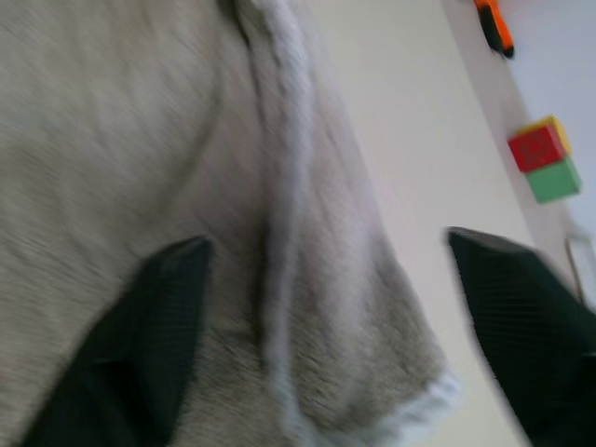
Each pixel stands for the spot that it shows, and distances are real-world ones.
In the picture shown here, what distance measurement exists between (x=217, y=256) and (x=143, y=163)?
34mm

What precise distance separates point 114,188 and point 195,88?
44mm

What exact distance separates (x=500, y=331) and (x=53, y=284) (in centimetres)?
9.9

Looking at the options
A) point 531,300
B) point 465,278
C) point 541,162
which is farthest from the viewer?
point 541,162

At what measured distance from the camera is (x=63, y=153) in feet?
0.307

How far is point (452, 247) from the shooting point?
10.0cm

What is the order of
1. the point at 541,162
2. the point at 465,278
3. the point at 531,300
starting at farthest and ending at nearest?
the point at 541,162 → the point at 465,278 → the point at 531,300

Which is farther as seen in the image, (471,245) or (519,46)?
(519,46)

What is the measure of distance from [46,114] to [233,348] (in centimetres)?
7.7

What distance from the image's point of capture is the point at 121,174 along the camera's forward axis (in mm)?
100

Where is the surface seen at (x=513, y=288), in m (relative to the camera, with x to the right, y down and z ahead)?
(0.044, 0.013, 0.073)

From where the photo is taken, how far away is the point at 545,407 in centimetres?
6.5

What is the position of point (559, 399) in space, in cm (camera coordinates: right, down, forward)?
(4.5, 3.0, 6.2)

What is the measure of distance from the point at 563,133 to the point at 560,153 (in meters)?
0.054

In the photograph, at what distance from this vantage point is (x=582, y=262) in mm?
412

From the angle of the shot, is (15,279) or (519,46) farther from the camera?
(519,46)

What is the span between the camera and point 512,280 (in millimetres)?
73

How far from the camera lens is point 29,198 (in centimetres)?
8.6

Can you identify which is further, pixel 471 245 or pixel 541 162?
pixel 541 162

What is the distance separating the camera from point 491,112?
0.396 metres

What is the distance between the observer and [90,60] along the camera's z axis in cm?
10.5

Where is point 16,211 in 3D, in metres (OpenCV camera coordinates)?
(-0.064, -0.003, 0.083)

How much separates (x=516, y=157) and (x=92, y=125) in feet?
1.410
